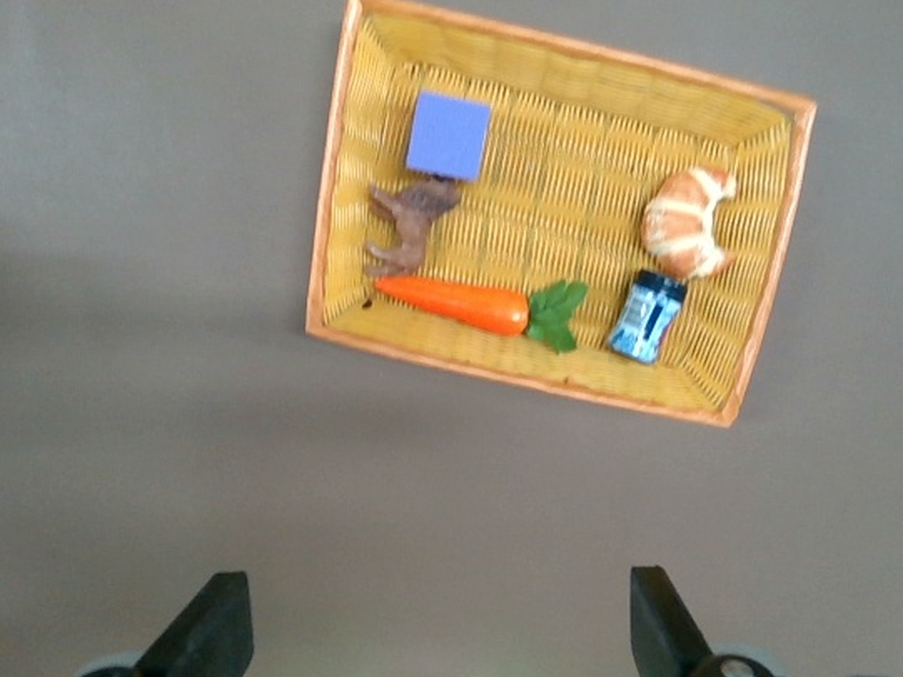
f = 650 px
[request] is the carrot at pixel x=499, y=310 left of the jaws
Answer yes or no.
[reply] no
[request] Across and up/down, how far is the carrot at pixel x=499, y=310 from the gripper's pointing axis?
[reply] 1.1 inches to the right, 1.6 inches up
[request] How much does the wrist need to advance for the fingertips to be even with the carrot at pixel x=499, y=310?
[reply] 16.8 inches
